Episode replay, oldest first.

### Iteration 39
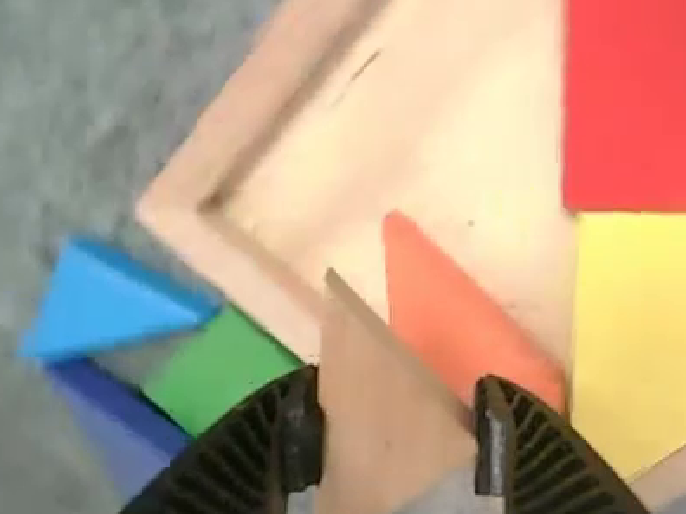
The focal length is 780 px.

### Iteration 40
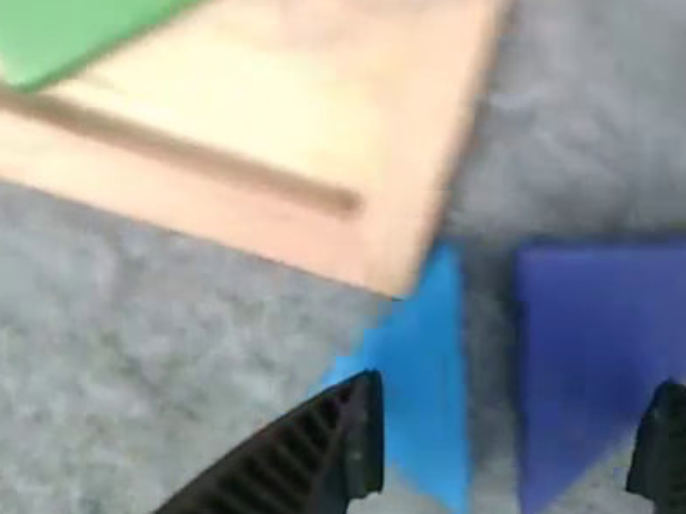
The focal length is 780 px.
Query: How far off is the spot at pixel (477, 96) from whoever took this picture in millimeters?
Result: 120 millimetres
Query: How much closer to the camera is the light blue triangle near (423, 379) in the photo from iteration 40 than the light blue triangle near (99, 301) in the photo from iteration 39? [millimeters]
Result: 49 millimetres
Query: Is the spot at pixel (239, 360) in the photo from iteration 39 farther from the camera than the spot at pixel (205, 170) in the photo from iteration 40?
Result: yes
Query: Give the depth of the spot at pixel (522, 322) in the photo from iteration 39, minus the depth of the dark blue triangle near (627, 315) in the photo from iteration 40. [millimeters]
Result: 34 millimetres
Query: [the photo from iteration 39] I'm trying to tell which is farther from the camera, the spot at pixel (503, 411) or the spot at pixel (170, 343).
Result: the spot at pixel (170, 343)
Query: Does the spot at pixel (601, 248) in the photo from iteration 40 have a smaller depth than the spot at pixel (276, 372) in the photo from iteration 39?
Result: yes
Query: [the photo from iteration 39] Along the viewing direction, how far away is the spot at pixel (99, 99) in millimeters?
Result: 166 millimetres
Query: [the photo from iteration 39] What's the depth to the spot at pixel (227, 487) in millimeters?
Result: 102 millimetres
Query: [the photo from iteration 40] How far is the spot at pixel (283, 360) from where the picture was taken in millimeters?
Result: 134 millimetres
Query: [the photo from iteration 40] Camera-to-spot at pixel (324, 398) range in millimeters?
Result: 118 millimetres
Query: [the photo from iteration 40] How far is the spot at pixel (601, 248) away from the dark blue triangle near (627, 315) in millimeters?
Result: 12 millimetres
